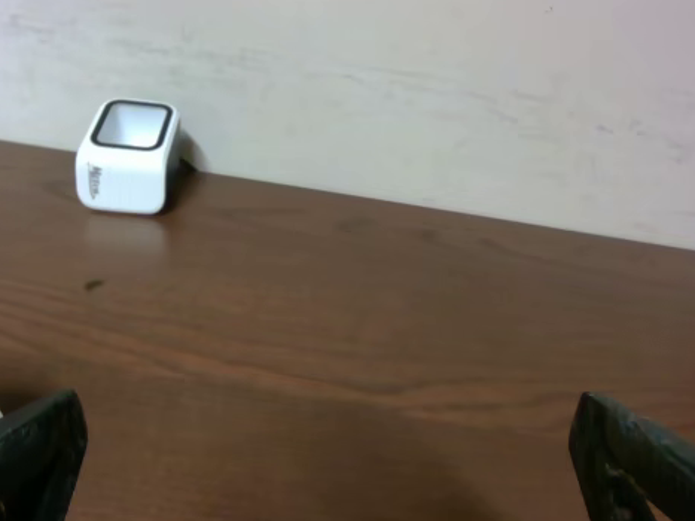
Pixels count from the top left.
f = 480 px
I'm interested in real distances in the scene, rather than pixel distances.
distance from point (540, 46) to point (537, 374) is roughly 33.7 centimeters
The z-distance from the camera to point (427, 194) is 59.2 centimeters.
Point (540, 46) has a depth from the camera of 50.3 centimeters.
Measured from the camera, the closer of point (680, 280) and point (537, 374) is point (537, 374).
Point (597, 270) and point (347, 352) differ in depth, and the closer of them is point (347, 352).
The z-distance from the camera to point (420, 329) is 39.6 centimeters.
